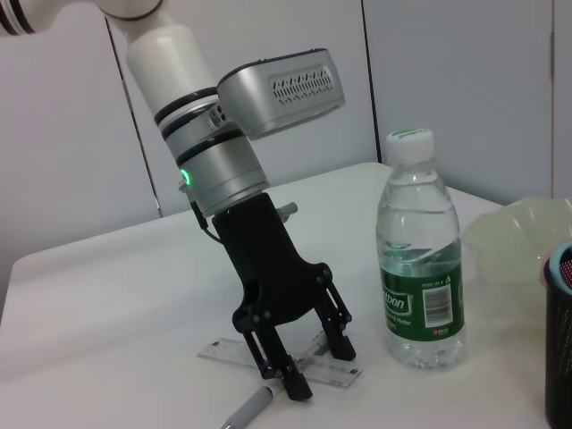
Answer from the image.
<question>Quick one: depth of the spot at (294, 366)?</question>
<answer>0.392m</answer>
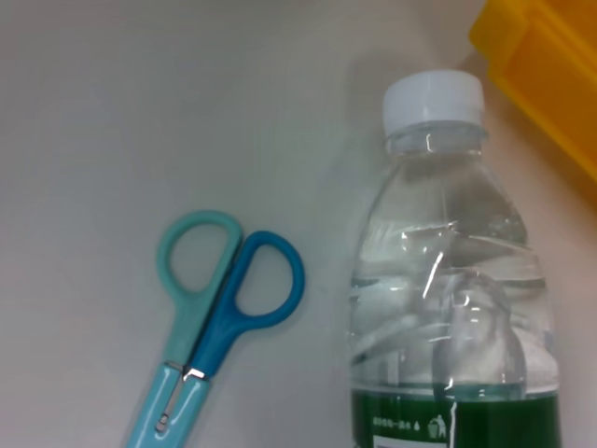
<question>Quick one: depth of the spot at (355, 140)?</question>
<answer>0.212m</answer>
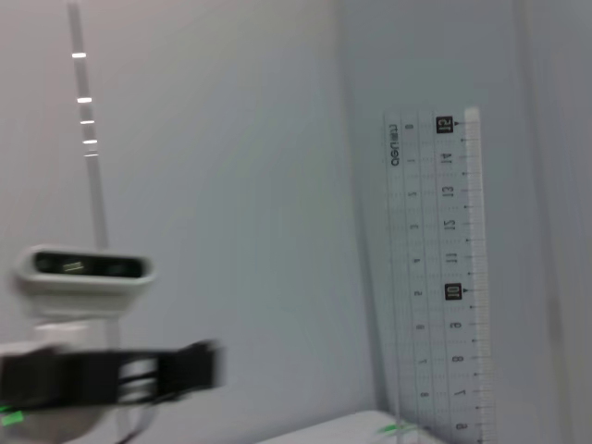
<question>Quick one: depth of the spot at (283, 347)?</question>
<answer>0.865m</answer>
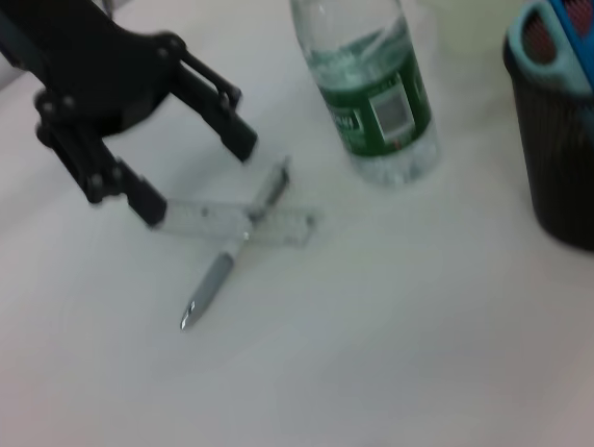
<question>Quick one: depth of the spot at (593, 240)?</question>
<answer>0.314m</answer>
